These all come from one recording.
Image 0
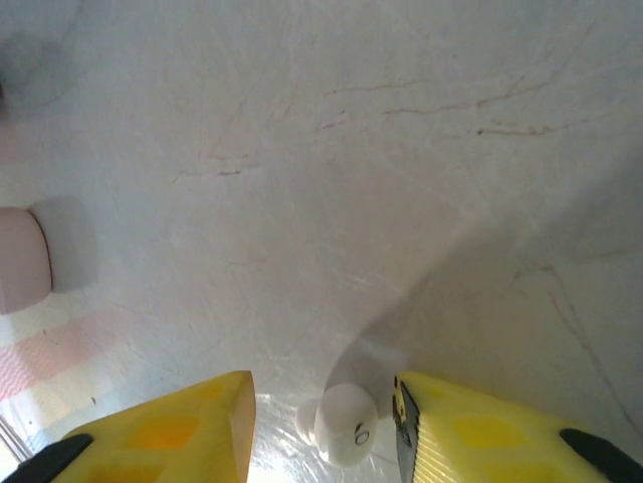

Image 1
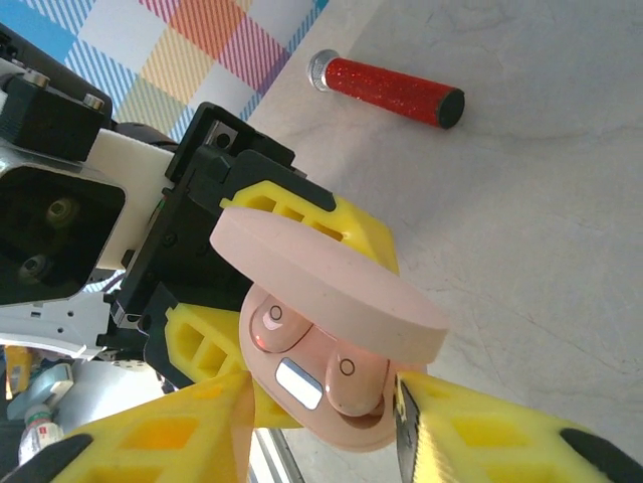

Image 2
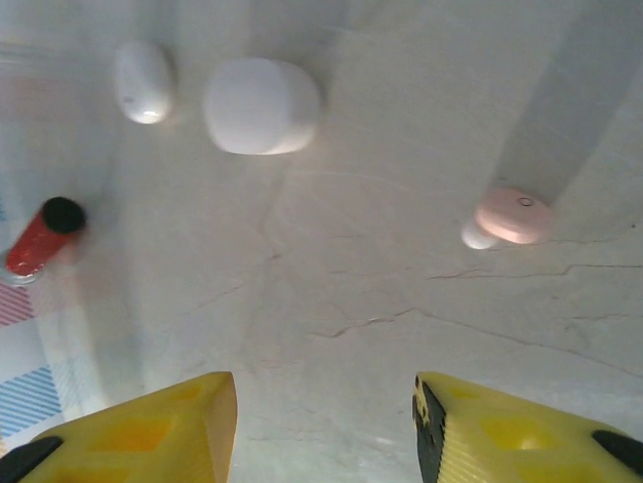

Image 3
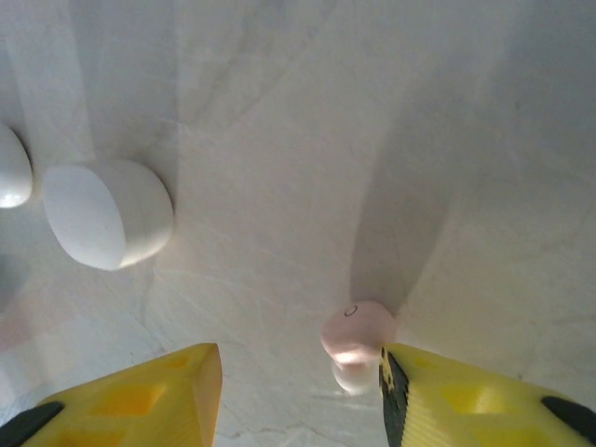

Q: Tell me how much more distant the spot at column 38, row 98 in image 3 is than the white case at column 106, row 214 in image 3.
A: About 56mm
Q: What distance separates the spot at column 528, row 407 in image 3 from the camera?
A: About 60mm
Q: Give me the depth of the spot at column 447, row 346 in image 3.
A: About 94mm
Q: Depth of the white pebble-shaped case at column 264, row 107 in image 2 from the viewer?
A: About 168mm
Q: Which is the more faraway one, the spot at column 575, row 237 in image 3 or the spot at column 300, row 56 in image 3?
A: The spot at column 300, row 56 in image 3
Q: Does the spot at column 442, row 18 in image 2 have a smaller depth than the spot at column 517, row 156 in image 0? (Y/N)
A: N
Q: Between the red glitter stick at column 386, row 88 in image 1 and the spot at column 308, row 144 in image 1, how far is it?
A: About 151mm
